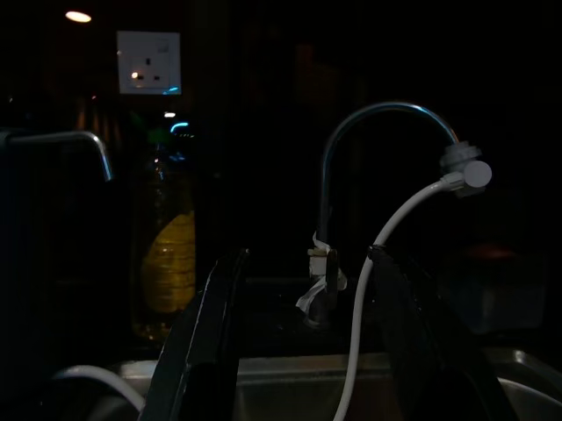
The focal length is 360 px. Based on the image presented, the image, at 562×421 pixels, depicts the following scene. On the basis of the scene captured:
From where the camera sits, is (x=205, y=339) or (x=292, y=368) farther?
(x=292, y=368)

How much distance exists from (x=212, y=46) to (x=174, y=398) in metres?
0.482

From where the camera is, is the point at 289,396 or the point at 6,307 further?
the point at 289,396

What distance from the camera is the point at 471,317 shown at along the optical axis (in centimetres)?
46.2

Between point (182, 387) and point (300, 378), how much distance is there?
1.262 feet

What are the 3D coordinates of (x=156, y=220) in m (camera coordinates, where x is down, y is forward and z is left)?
(0.022, 0.431, 0.152)

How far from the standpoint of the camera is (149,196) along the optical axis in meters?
0.421

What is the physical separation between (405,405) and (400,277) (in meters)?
0.028

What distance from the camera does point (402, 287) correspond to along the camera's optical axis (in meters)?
0.084

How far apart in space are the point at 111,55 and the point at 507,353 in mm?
635

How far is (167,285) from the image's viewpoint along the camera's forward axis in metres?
0.434

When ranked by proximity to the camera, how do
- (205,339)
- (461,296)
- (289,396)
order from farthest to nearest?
(461,296) > (289,396) > (205,339)

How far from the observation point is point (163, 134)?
1.358 feet

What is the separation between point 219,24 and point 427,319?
19.14 inches

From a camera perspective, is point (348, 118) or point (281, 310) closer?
point (348, 118)

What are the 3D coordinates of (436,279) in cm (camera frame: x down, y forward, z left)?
(11.1, 50.6, -22.6)

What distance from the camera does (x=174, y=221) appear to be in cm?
43.4

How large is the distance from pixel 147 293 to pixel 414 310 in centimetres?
41.8

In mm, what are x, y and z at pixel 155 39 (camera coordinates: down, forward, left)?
(-215, 460, 163)

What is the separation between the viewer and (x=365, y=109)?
1.343 feet

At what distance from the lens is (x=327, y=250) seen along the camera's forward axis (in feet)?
1.448

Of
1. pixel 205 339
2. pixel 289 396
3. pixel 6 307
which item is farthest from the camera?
pixel 289 396

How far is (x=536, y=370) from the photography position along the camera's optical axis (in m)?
0.416
